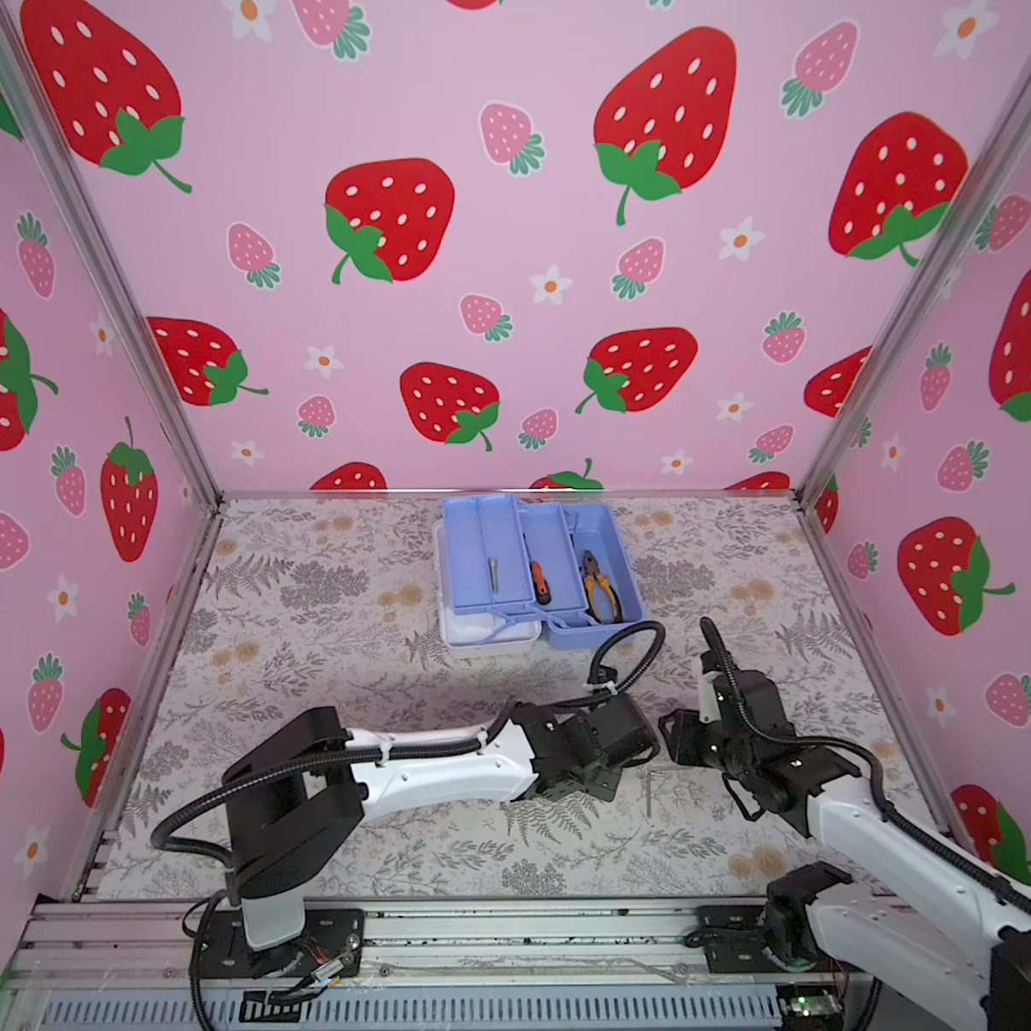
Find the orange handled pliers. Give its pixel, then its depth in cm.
(594, 577), 109.1 cm
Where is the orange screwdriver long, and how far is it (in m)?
(539, 578), 1.002 m
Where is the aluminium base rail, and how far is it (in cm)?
(108, 966), 74.3 cm
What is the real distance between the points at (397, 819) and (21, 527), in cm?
60.0
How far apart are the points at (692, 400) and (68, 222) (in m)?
0.984
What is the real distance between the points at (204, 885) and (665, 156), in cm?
111.9
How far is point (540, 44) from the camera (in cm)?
73.5
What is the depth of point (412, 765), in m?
0.493
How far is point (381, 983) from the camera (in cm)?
73.2
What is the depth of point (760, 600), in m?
1.088
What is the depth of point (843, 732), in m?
0.933
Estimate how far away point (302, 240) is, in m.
0.907
